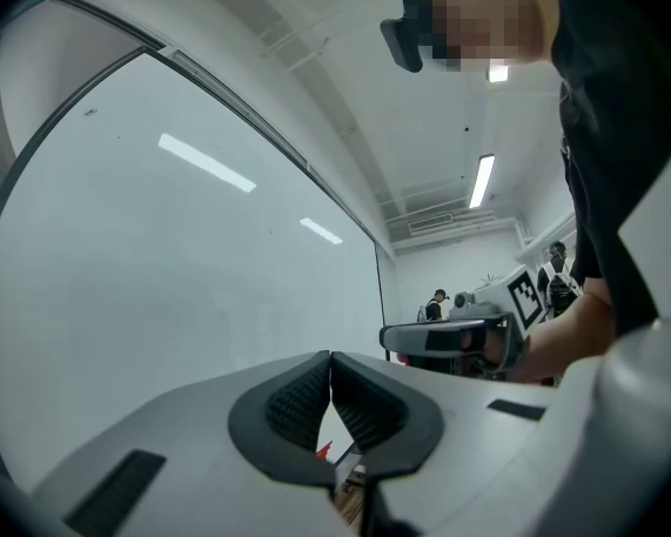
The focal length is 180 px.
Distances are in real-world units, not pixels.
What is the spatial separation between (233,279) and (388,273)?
327.9 cm

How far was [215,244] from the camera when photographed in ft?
0.79

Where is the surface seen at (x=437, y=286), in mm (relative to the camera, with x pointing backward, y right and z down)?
(-3613, 2255, 394)

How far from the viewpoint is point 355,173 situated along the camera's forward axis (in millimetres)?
2375

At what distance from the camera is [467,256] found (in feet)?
11.42

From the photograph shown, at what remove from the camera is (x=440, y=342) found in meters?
0.14

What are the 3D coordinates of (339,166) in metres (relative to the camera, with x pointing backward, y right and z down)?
(-1.834, 0.044, -1.157)

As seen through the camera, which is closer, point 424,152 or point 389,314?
point 424,152

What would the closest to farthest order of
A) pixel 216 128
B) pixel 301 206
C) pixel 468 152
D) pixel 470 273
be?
pixel 216 128 → pixel 301 206 → pixel 468 152 → pixel 470 273

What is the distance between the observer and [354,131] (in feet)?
6.51

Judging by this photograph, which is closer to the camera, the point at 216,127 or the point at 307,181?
the point at 216,127

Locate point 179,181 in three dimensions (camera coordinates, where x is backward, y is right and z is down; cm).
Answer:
(-19.3, -23.1, -12.9)

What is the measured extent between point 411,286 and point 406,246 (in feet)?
3.03

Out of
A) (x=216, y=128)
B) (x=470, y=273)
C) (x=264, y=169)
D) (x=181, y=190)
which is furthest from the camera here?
(x=470, y=273)

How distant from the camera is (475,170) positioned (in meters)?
2.44

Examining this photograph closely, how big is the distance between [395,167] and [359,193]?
2.764 feet

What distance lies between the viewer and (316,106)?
1.58m

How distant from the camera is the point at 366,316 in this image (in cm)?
74.2

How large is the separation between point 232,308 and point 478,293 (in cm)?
35.1

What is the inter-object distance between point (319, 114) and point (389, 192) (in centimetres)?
197.4

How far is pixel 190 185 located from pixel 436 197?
3.95m

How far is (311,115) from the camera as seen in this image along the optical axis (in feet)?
4.69
